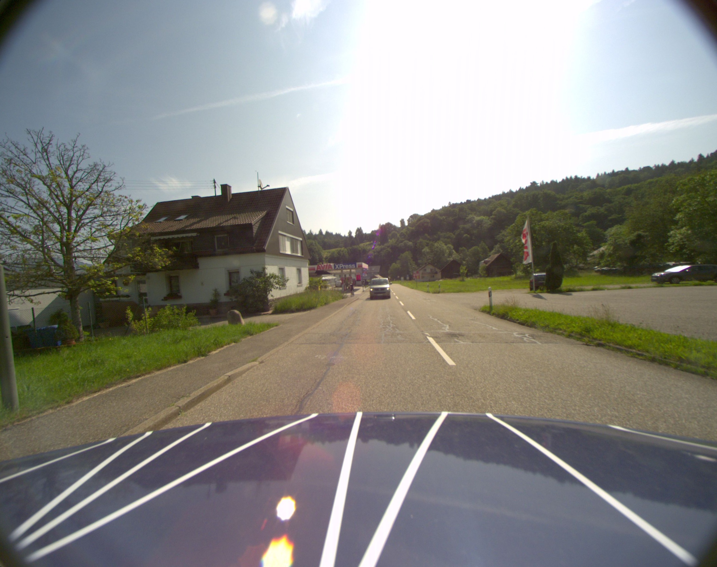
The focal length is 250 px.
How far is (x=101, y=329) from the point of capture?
743 inches

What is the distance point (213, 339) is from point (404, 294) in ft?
73.9

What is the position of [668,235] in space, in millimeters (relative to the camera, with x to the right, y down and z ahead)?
(46990, -7773, 38328)

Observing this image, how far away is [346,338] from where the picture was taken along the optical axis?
302 inches

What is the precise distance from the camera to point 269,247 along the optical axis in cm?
1832

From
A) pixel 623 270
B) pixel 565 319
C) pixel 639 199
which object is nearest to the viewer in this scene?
pixel 565 319

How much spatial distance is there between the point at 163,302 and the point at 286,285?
30.6 feet

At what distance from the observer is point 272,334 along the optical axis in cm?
877

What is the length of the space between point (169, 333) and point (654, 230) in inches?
2436

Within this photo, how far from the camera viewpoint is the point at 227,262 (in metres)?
18.7

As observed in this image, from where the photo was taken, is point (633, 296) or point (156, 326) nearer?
point (156, 326)

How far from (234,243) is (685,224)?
59.5 meters

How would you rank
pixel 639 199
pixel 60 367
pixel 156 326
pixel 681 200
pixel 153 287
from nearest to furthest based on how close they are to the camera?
pixel 60 367, pixel 156 326, pixel 153 287, pixel 681 200, pixel 639 199

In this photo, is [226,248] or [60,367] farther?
[226,248]

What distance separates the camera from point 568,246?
5977cm

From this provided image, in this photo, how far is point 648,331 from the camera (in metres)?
6.05

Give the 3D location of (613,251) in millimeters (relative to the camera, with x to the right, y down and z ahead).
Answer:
(39076, -5384, 38738)

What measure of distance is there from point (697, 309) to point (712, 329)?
383 cm

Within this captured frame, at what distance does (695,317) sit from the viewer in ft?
25.9

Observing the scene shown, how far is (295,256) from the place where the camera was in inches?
909

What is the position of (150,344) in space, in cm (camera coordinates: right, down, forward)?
(-649, 180, 780)

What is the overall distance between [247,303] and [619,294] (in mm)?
23330
